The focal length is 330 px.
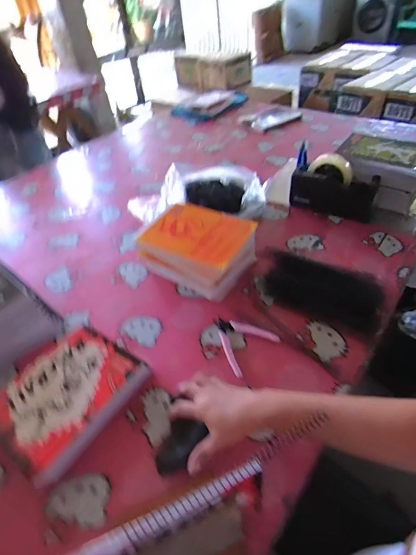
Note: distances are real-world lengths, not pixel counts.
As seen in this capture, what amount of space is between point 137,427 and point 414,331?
108.1 cm

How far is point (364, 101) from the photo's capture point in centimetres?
181.6

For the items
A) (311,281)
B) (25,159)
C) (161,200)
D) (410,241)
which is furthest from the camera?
(25,159)

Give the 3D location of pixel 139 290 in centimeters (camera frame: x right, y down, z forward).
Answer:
(-14.5, 2.7, 70.3)

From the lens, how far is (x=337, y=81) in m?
2.296

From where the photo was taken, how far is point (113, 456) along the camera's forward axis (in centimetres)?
47.3

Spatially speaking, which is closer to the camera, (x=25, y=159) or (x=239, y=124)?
(x=239, y=124)

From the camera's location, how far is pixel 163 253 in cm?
63.3

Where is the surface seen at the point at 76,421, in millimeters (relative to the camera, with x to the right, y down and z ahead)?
(-184, 201, 461)

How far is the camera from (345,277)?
2.137 ft

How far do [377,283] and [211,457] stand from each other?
452 millimetres

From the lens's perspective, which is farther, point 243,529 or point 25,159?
point 25,159

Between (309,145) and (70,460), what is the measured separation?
110.4 centimetres

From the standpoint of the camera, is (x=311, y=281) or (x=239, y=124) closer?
(x=311, y=281)

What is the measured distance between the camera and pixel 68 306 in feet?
2.241

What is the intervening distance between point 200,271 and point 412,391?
1397mm

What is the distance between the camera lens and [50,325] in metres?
0.603

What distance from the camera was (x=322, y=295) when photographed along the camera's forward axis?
0.621 meters

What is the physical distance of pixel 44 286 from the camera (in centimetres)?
72.3

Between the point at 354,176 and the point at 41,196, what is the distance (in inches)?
37.25

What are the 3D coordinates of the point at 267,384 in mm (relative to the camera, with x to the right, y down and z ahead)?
(100, 180, 554)

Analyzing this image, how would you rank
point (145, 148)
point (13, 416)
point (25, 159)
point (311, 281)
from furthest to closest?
point (25, 159) → point (145, 148) → point (311, 281) → point (13, 416)

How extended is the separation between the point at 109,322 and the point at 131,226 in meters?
0.317
